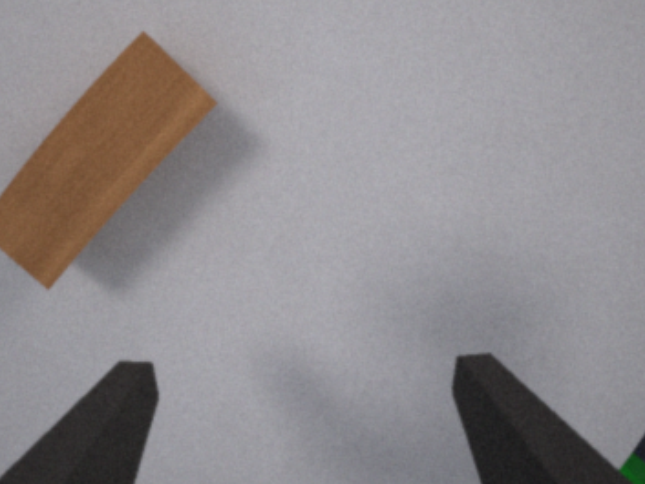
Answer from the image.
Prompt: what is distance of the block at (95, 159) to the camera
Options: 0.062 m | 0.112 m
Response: 0.112 m

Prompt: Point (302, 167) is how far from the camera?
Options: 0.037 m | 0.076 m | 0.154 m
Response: 0.154 m

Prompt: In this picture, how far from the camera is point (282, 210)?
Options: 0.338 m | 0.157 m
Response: 0.157 m

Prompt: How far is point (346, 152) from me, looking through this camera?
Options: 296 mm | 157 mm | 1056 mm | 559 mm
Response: 157 mm

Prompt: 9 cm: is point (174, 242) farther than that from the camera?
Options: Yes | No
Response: Yes

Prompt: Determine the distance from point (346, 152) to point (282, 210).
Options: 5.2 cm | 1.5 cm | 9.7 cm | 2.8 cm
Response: 2.8 cm

